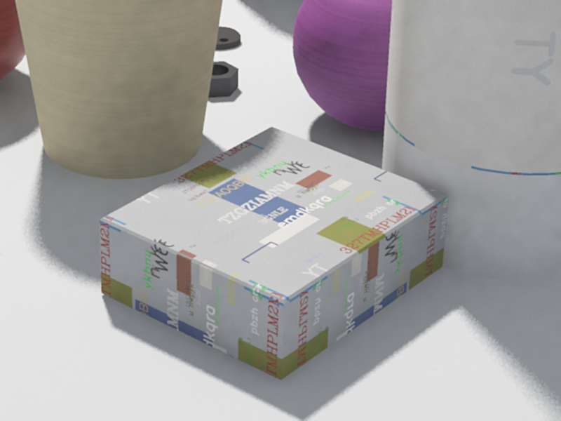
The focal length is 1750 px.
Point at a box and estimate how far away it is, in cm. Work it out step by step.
Location: (273, 248)
Edge pixels: (137, 199), (395, 299)
Apparent span = sqrt((395 - 137)**2 + (299 - 199)**2) = 277 px
True span ~ 9.0 cm
Distance = focal length * true span / apparent span = 1750 * 9.0 / 277 = 56.9 cm
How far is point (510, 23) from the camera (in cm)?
54.2
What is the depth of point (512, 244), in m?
0.580
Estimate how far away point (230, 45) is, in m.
0.743
